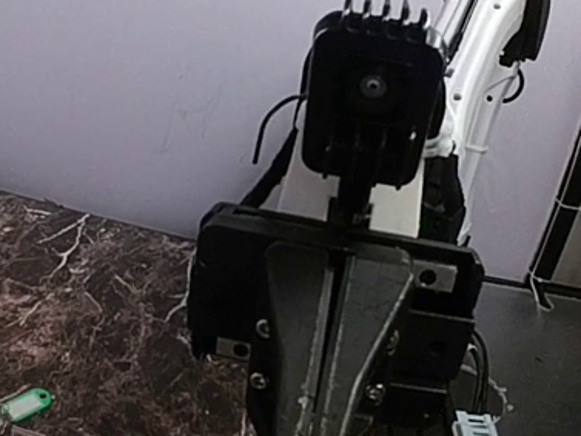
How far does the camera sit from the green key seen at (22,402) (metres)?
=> Around 0.391 m.
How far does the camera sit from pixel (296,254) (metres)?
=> Around 0.161 m.
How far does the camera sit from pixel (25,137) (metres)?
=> Around 0.799 m.
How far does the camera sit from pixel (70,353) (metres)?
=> Around 0.469 m.
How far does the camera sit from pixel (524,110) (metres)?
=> Around 0.702 m.
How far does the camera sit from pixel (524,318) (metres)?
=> Around 0.703 m.
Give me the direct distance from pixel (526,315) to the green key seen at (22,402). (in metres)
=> Looks like 0.652 m.
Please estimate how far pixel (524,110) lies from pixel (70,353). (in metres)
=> About 0.662 m apart.
